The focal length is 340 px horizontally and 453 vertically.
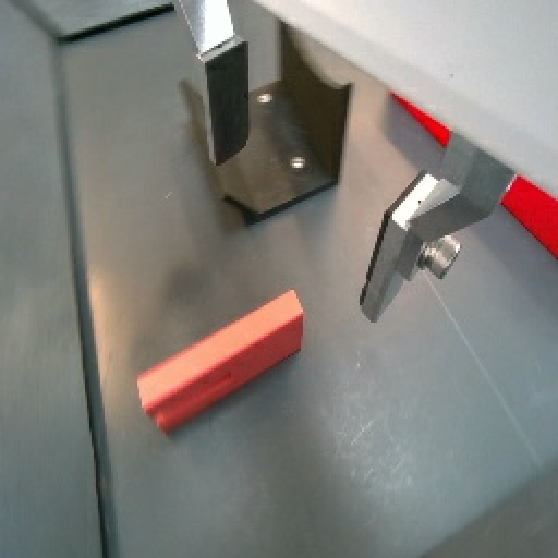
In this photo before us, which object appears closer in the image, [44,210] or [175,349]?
[175,349]

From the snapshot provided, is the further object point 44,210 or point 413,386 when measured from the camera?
point 44,210

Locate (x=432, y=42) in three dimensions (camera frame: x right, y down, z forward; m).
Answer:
(0.029, -0.033, 0.062)

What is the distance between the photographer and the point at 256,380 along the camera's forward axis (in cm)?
23.2

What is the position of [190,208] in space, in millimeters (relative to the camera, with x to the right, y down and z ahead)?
(-71, -48, 297)

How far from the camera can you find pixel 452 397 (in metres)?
0.223

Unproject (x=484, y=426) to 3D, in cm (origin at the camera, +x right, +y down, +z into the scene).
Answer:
(13.5, 6.9, 21.4)

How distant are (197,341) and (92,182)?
0.166m

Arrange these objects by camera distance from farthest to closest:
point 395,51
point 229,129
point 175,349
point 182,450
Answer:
point 175,349 → point 182,450 → point 229,129 → point 395,51

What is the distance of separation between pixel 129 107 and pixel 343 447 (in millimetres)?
323

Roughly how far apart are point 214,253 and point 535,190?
252 millimetres

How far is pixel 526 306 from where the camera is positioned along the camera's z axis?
248mm

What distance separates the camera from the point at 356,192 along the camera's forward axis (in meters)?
0.298

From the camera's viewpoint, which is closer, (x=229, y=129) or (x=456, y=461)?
(x=229, y=129)

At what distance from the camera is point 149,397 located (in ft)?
0.616

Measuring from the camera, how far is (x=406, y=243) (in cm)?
10.4

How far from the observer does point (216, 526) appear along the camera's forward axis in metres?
0.196

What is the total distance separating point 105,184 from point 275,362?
0.205 meters

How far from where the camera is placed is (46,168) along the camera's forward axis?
0.966ft

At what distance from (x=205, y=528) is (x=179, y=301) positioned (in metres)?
0.119

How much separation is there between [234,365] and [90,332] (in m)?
0.120

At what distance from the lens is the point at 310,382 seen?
0.230 m

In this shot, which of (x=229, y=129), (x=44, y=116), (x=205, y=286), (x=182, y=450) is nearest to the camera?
(x=229, y=129)
